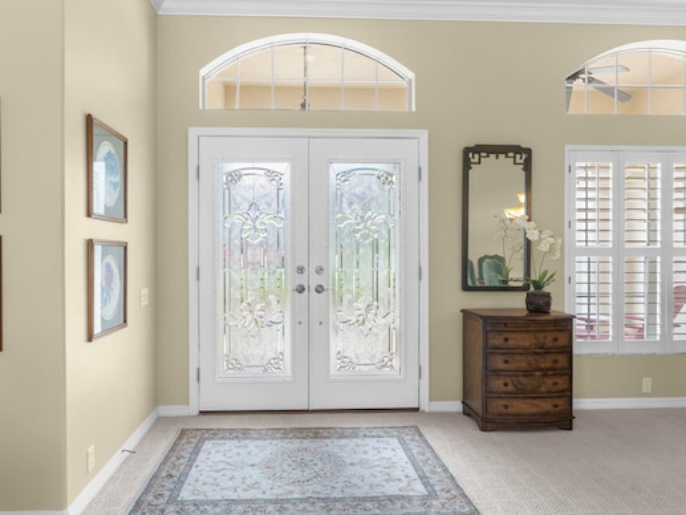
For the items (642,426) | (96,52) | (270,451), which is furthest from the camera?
(642,426)

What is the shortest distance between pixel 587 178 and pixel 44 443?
418cm

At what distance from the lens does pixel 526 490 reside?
3.07 metres

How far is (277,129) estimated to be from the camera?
4.38 metres

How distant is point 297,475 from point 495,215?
250cm

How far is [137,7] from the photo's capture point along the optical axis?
3748mm

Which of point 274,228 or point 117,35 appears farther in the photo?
point 274,228

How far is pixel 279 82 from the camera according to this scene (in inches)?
178

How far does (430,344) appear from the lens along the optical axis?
453cm

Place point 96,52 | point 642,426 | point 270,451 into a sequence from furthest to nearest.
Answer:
point 642,426 → point 270,451 → point 96,52

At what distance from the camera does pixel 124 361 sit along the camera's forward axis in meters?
3.44

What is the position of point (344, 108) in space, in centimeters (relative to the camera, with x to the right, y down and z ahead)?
(1, -118, 453)

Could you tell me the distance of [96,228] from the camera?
294cm

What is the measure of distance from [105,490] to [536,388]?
2839mm

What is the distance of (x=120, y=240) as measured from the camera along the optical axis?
3.32m

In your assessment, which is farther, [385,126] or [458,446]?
[385,126]

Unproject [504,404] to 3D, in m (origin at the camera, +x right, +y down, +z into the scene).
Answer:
(1.12, 1.02, 4.02)

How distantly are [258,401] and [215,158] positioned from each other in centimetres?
190

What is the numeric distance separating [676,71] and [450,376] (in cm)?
313

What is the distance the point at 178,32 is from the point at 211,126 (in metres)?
0.76

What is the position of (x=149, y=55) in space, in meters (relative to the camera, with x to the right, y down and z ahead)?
(-1.40, -1.46, 4.09)

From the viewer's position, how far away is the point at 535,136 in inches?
181
